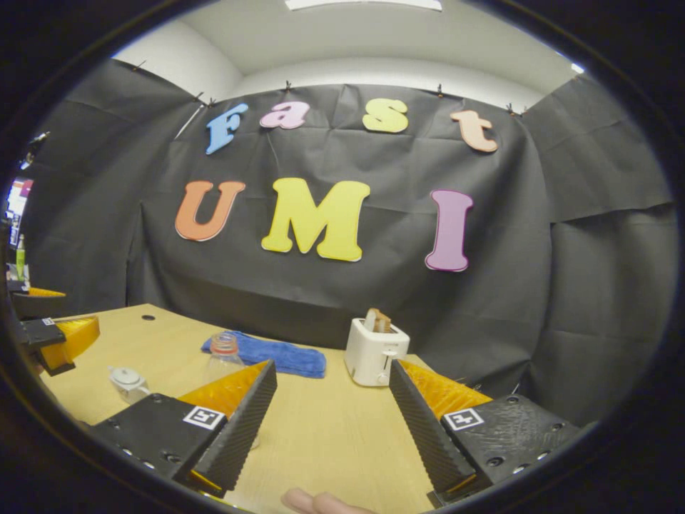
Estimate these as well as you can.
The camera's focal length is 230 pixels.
[request] How far from the camera would you say the spot at pixel 305,417 is?
1) 17.3 cm
2) 32.5 cm
3) 9.2 cm
4) 61.1 cm
[reply] 2) 32.5 cm
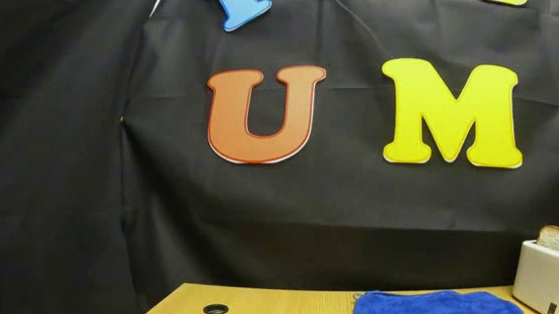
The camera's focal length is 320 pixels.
[request] How far from the camera would you say the spot at pixel 451,264 is?
1) 212.9 cm
2) 62.2 cm
3) 115.1 cm
[reply] 2) 62.2 cm
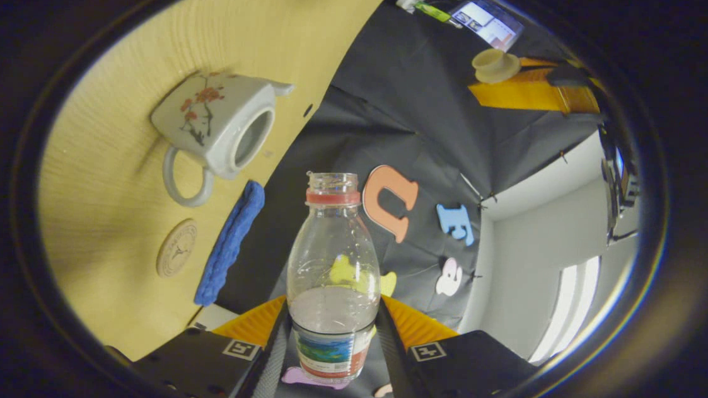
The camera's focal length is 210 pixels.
[request] How far from the camera would you say the spot at pixel 350,140 is?
1) 65.0 cm
2) 140.5 cm
3) 44.2 cm
4) 95.6 cm
[reply] 4) 95.6 cm
